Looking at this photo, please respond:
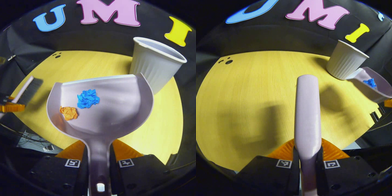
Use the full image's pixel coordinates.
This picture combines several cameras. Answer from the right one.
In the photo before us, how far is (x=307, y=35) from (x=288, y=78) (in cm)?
40.8

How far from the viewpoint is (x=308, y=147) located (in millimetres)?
90

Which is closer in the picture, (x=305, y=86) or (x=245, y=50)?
(x=305, y=86)

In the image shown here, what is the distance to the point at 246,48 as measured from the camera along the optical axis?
1.475ft

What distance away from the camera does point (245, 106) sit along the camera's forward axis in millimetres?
261

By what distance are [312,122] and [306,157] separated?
2.08 inches

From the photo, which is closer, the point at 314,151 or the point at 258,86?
the point at 314,151

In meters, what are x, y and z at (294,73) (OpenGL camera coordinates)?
(0.000, 0.134, -0.402)

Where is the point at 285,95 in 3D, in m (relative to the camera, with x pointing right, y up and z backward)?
(-0.031, 0.011, -0.318)

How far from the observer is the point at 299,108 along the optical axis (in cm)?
11.8

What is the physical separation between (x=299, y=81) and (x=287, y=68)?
1.024ft

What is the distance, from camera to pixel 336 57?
1.233ft

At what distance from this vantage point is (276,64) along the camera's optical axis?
0.423m

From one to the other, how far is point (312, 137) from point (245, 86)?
31.8cm

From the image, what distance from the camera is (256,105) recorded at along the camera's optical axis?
27.4 centimetres

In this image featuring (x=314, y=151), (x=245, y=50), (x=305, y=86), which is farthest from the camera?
(x=245, y=50)

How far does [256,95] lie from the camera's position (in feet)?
0.967
